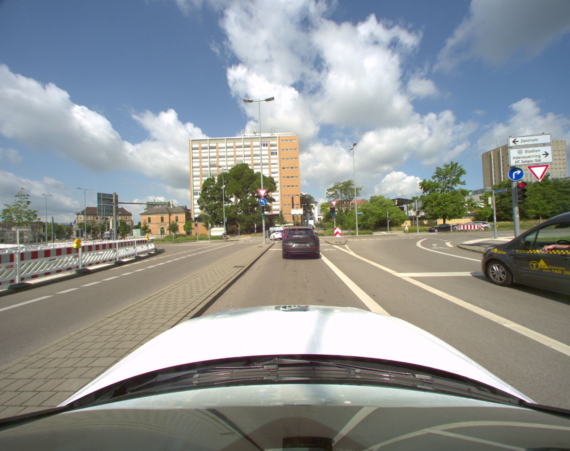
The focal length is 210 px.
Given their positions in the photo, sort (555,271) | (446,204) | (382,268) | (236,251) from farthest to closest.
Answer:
(446,204)
(236,251)
(382,268)
(555,271)

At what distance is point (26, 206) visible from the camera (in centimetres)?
1830

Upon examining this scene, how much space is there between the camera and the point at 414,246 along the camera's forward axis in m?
14.4

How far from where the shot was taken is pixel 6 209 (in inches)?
693

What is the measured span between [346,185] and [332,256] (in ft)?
208

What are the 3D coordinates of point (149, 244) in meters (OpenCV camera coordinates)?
(-10.23, 1.50, 15.69)

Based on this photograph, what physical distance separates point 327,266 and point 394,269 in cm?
229

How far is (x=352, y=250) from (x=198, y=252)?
10.7 m

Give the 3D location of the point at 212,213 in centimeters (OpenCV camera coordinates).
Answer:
(-2037, -270, 5666)

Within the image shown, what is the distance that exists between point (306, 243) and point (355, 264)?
2269 millimetres

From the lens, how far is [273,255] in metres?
11.5

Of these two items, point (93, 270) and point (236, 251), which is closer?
point (93, 270)

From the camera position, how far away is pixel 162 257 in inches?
527

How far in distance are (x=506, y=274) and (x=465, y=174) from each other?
5562cm

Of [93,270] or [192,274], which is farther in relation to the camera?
[93,270]

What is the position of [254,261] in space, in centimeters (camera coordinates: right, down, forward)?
(-147, 157, 903)

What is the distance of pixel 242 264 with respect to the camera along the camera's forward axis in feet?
26.6

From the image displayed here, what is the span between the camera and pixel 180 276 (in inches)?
270

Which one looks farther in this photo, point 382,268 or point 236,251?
point 236,251

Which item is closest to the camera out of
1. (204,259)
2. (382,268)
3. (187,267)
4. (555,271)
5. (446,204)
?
(555,271)

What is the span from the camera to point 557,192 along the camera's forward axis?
53799mm

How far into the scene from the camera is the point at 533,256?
451cm

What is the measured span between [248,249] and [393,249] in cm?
901
